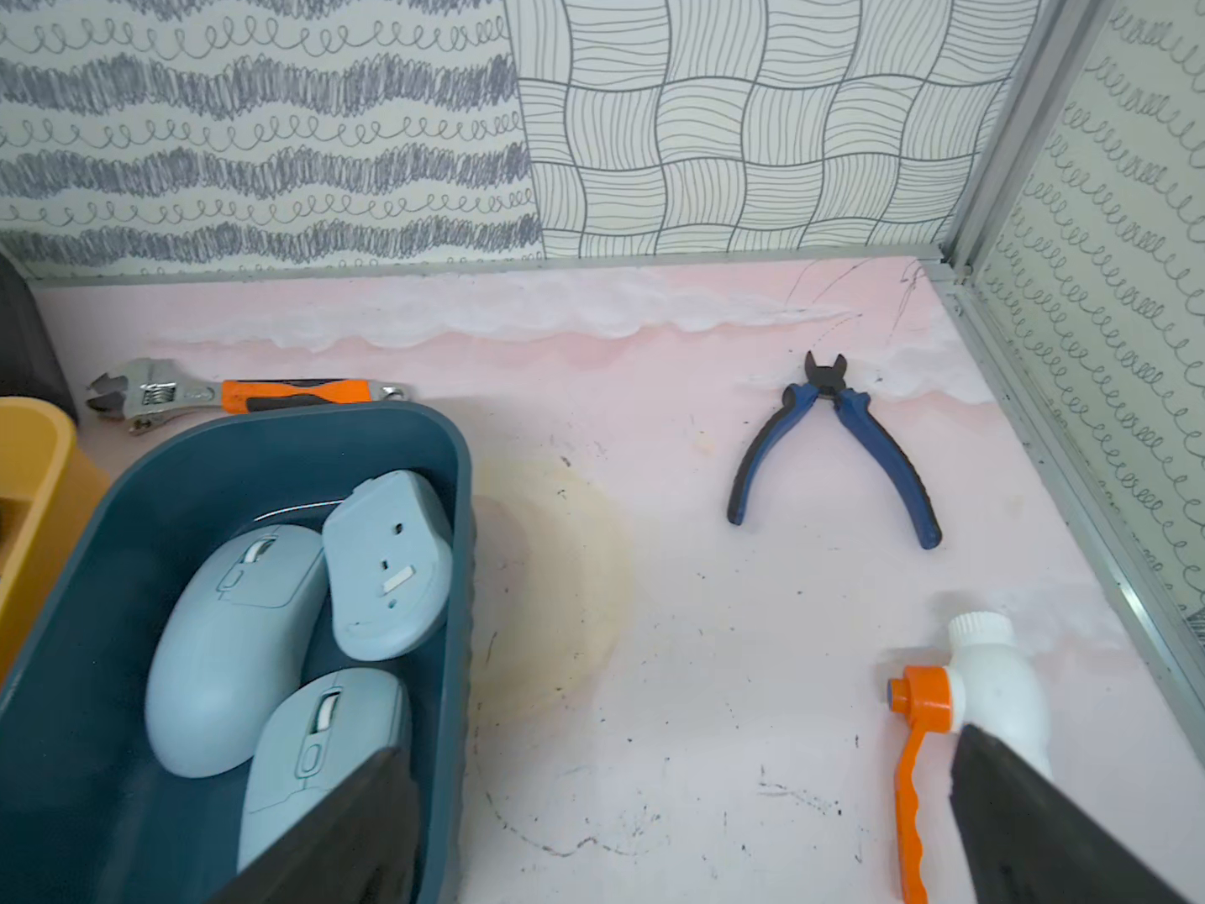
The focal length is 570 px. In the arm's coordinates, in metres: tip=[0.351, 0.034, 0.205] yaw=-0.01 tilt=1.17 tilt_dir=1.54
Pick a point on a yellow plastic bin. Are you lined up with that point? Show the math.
Yellow plastic bin: pixel (46, 484)
Going straight down, the gripper lands at: (663, 896)
Gap right in the image ≈ -0.290 m
Gap up in the image ≈ 0.133 m
Image right, in the arm's axes = (cos(yaw), sin(yaw)) = (cos(-0.01), sin(-0.01)) = (1.000, -0.010)
Image up, in the arm's axes = (-sin(yaw), cos(yaw)) = (0.010, 1.000)
Move = gap right × image right + gap up × image up = -0.290 × (1.000, -0.010) + 0.133 × (0.010, 1.000) = (-0.289, 0.136) m
Goal = tip + move = (0.351, 0.034) + (-0.289, 0.136) = (0.062, 0.170) m
Length of the move = √((-0.289)² + 0.136²) = 0.319 m
Lined up (within 0.02 m)? 0.319 ≥ 0.02, so no
